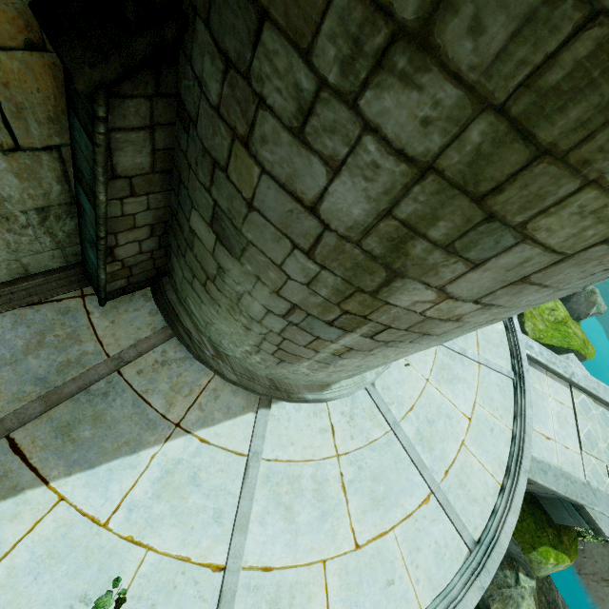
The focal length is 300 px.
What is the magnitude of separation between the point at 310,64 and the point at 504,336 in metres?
9.96

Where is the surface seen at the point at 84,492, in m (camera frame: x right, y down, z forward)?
(-2.96, 2.53, 4.09)

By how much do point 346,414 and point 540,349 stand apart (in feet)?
23.9

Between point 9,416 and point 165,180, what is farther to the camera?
point 9,416

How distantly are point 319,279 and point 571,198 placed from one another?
5.78 ft

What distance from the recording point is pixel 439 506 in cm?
609

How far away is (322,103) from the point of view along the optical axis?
1.71 m

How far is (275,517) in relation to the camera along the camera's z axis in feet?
16.0

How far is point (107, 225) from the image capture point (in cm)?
361

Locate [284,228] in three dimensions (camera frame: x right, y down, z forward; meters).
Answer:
(-0.17, -0.63, 2.53)

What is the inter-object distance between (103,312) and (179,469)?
2816 mm

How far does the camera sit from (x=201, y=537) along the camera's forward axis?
4402 millimetres

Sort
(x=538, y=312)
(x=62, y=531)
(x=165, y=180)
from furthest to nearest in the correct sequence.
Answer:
(x=538, y=312) > (x=62, y=531) > (x=165, y=180)

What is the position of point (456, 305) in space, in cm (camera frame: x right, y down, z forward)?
(134, 1, 268)

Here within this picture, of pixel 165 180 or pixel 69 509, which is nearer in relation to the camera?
pixel 165 180

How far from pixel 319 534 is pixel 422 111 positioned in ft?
19.4

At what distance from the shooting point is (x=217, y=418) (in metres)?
5.12

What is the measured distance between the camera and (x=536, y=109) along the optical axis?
4.37ft

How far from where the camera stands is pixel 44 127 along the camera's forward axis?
3033 mm

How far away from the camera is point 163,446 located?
4656mm

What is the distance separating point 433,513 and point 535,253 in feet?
19.9

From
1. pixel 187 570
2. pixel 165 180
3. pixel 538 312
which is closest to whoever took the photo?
pixel 165 180

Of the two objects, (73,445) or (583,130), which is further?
(73,445)
